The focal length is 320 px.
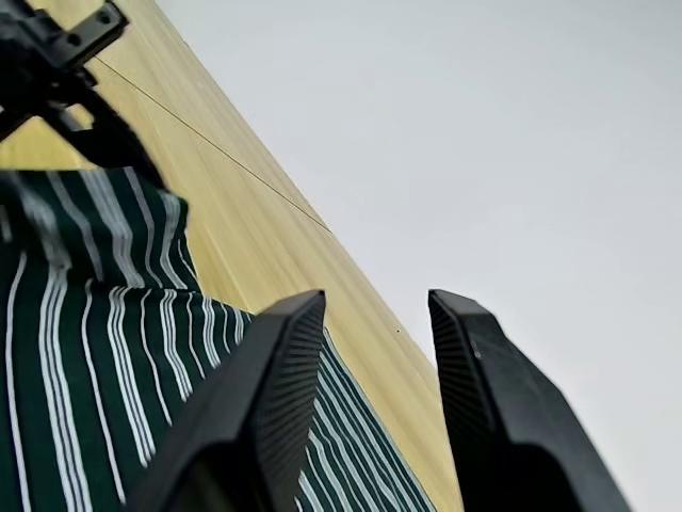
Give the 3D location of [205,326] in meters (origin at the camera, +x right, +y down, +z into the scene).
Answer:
(-0.114, 0.044, 0.267)

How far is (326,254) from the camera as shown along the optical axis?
0.706m

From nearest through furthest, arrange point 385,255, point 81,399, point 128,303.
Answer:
point 81,399 → point 128,303 → point 385,255

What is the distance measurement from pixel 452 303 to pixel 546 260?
68.5cm

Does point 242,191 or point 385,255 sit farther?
point 385,255

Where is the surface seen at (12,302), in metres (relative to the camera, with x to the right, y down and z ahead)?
(-0.175, 0.015, 0.168)

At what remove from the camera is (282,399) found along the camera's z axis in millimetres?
66

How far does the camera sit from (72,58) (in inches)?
7.10

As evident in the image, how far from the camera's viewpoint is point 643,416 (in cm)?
54.1

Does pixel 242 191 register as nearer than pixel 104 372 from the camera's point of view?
No

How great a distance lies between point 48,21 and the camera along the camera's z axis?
0.176 m

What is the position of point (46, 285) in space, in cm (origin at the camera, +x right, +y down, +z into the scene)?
(-17.3, 0.7, 18.7)

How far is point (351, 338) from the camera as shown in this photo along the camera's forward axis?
1.718 feet

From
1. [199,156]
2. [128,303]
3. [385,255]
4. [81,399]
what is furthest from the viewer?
[385,255]

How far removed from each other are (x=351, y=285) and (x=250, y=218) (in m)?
0.273

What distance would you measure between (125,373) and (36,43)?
19.1 centimetres

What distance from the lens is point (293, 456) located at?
0.231 feet

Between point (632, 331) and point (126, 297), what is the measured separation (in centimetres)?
75.8

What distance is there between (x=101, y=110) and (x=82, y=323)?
0.441 ft

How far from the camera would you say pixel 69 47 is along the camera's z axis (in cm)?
17.9

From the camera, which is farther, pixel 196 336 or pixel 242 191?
pixel 242 191

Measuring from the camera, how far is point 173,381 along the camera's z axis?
21.4 cm
